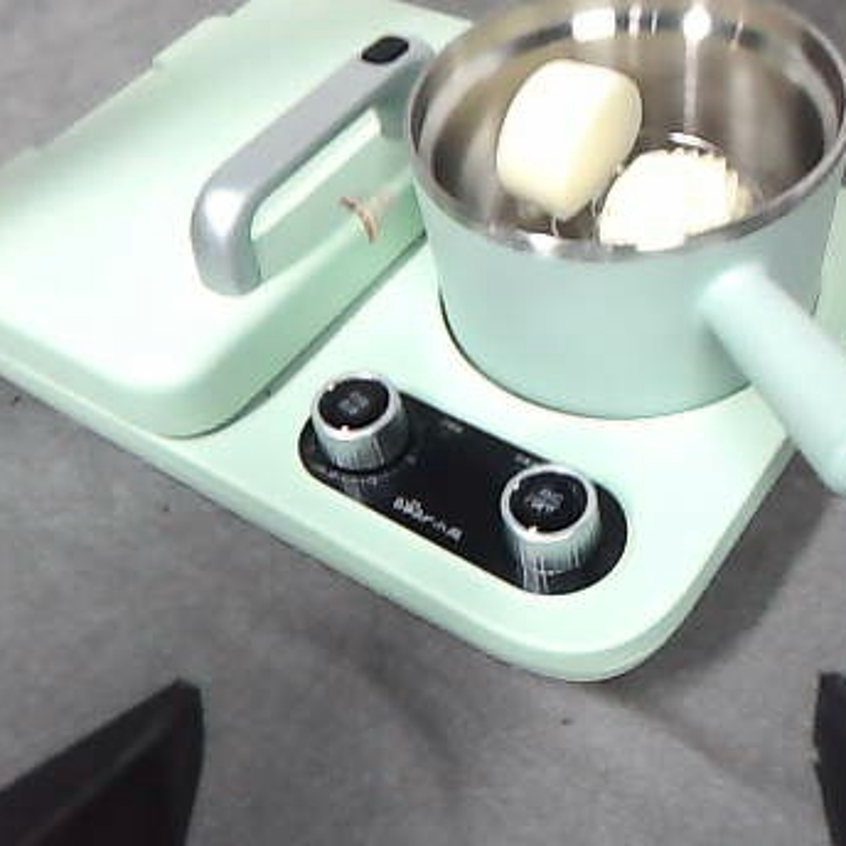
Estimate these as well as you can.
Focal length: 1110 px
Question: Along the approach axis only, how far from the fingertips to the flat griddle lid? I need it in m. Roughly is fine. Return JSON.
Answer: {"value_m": 0.34}

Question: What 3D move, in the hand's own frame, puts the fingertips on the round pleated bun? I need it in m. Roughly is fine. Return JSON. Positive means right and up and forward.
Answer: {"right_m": 0.06, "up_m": 0.01, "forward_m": 0.31}

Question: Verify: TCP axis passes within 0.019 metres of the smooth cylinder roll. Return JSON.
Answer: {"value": false}

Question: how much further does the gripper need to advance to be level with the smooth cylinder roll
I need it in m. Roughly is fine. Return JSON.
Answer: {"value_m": 0.33}

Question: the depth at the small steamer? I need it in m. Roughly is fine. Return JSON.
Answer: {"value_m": 0.37}

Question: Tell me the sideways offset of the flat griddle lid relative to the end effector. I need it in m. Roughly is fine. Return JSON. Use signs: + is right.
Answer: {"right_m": -0.15}

